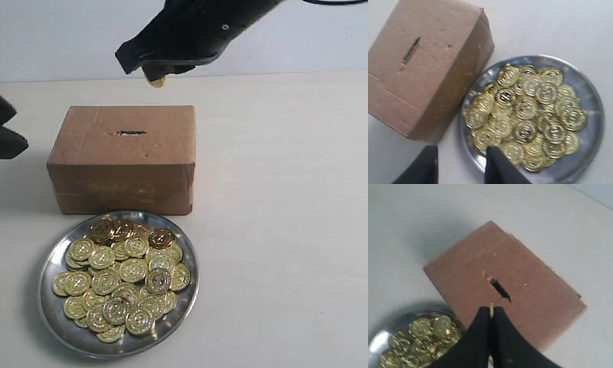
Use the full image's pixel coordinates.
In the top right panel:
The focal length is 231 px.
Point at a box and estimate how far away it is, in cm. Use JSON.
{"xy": [420, 65], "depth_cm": 30.9}
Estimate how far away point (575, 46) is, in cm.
35.7
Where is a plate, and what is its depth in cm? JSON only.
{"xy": [589, 140], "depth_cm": 32.1}
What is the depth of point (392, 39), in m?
0.333
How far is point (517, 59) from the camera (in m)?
0.369
